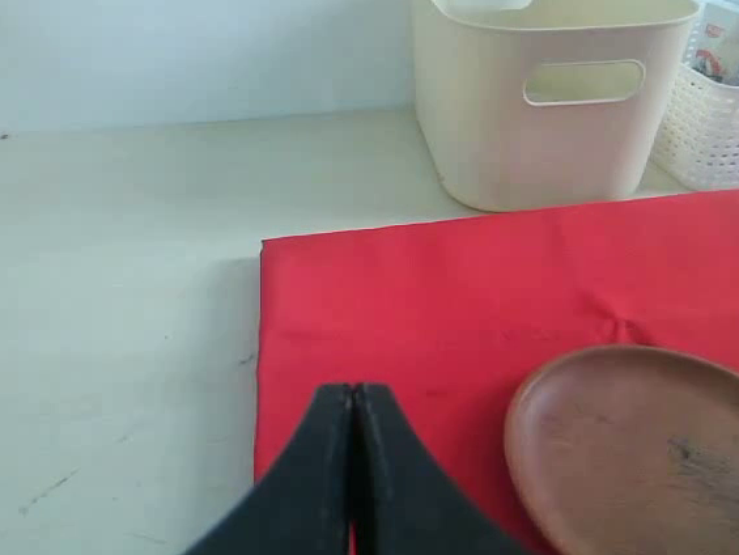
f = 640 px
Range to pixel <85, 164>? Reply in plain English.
From where the picture was taken, pixel <85, 164> is about 22.3 in away.
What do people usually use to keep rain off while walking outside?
An umbrella or raincoat
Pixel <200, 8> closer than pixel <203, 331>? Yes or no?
no
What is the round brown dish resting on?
A red cloth
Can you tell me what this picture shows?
A dark gripper points toward a table with a red cloth, a round brown dish and light-coloured containers at the back.
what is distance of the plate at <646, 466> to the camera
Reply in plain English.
The range from the camera to the plate at <646, 466> is 11.2 in.
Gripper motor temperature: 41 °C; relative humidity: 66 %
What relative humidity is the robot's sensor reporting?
The relative humidity reading is 66 %.
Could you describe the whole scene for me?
A pale, slightly marked tabletop is partly covered by a bright red cloth with a brown round dish on it. Behind the cloth stand a cream bin with a handle slot and a white perforated basket, near a pale wall. The dark tips of a gripper reach in from the bottom.
